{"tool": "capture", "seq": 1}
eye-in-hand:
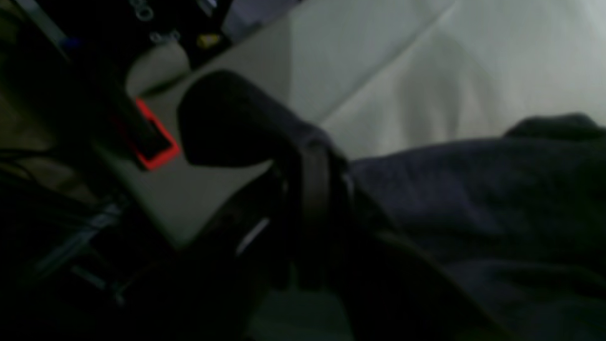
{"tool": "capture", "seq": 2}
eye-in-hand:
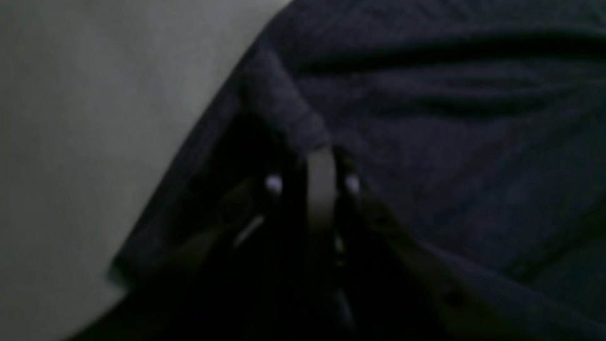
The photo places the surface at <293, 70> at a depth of 185 mm.
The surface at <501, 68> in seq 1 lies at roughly 340 mm from the camera.
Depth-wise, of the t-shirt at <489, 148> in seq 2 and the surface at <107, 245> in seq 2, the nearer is the surface at <107, 245> in seq 2.
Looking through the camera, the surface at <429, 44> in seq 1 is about 336 mm away.
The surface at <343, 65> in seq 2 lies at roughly 192 mm from the camera.
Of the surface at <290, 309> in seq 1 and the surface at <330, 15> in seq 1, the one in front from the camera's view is the surface at <290, 309> in seq 1.
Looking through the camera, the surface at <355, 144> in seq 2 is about 186 mm away.
